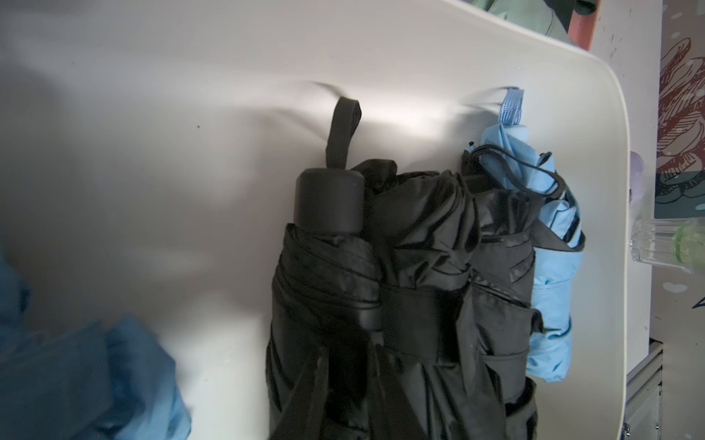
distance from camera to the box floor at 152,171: 4 in
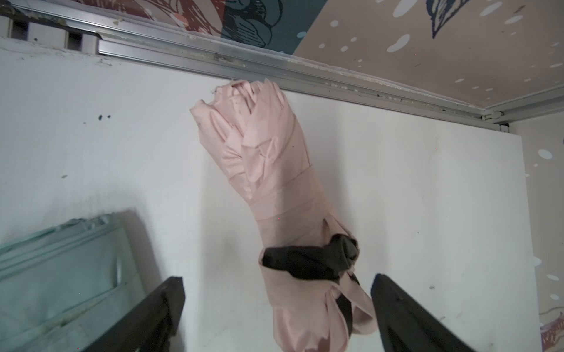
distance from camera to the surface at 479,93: 14 in
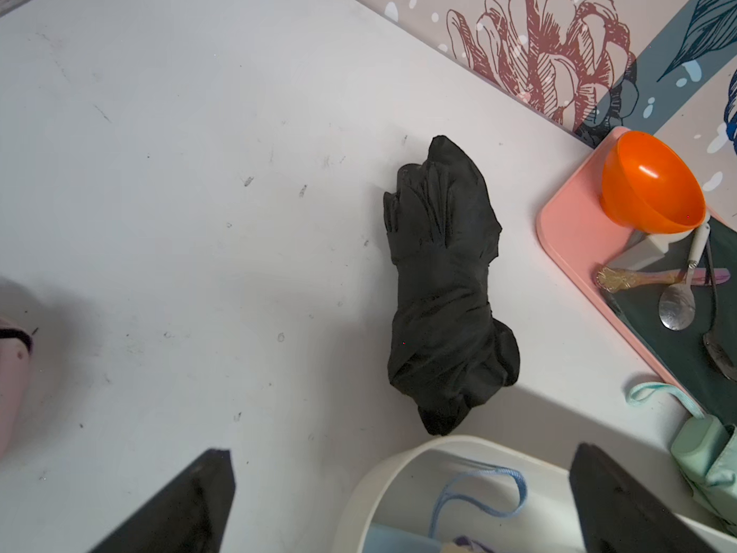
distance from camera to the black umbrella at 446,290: 9 in
